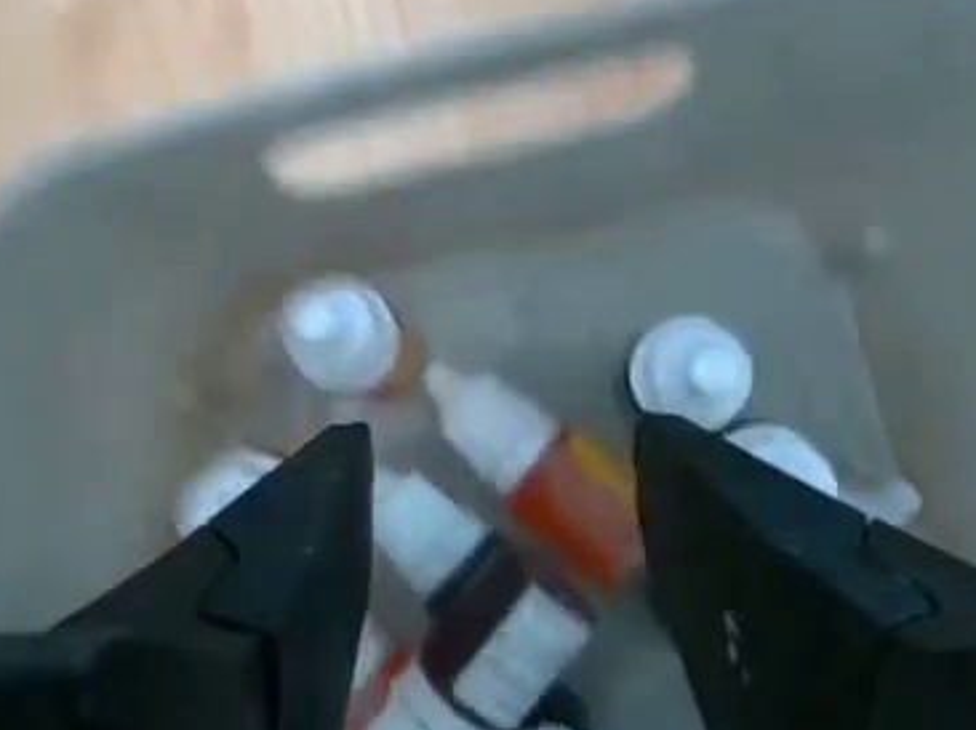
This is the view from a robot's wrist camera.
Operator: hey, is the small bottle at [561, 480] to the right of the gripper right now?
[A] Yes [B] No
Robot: A
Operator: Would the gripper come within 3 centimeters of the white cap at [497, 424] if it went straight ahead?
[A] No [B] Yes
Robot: B
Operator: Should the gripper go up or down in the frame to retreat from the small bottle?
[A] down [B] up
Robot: B
